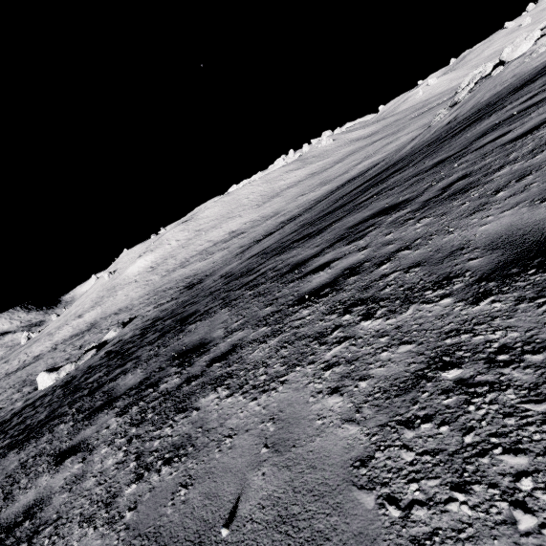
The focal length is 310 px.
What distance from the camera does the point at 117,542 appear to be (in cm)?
169

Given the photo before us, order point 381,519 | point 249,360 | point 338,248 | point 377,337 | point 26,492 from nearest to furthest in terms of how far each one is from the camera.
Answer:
point 381,519 → point 377,337 → point 249,360 → point 26,492 → point 338,248

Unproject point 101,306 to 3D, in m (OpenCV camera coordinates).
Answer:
(-34.90, 6.87, 60.99)

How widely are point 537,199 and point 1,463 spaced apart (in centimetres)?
864

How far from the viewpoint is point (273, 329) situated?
339 cm

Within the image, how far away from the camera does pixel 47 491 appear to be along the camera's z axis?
297cm

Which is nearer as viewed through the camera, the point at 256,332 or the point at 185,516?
the point at 185,516

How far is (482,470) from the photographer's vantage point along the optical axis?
1003 millimetres

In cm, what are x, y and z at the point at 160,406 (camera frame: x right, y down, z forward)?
(-124, 147, 327)

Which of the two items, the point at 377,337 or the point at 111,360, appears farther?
the point at 111,360

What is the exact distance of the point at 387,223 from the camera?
15.5 ft

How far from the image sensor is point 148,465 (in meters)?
2.27

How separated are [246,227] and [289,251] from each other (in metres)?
44.4

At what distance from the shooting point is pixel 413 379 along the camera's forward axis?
1.54 meters

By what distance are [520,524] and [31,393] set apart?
32.7 meters

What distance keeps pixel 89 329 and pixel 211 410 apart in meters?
51.0

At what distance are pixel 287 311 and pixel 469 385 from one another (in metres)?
2.46

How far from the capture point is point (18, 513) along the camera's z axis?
2.86 meters

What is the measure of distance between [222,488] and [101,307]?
67957 millimetres

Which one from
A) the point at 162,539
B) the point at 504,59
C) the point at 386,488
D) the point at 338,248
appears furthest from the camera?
the point at 504,59

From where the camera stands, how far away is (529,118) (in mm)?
5603

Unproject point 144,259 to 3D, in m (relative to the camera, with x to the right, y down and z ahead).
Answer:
(-30.63, -3.09, 72.02)

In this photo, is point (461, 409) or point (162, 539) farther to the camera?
point (162, 539)
